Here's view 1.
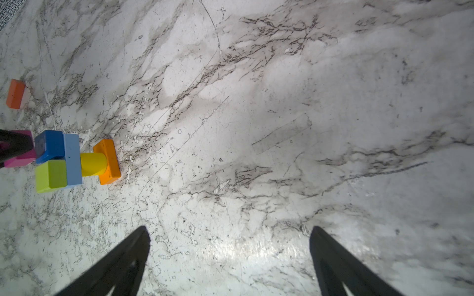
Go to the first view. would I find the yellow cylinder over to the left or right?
left
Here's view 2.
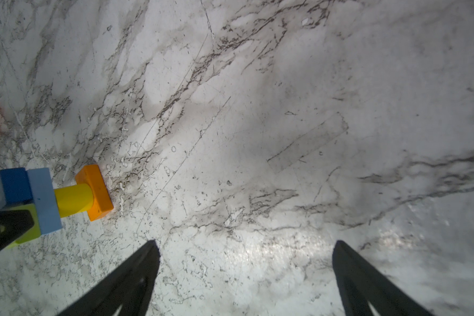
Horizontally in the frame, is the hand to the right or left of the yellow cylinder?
right
